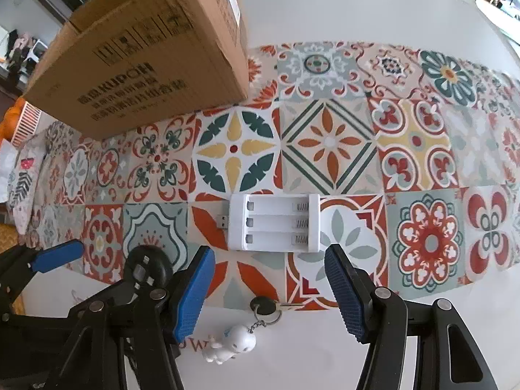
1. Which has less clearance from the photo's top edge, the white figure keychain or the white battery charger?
the white battery charger
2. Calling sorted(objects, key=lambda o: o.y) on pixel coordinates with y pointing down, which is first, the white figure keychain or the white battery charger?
the white battery charger
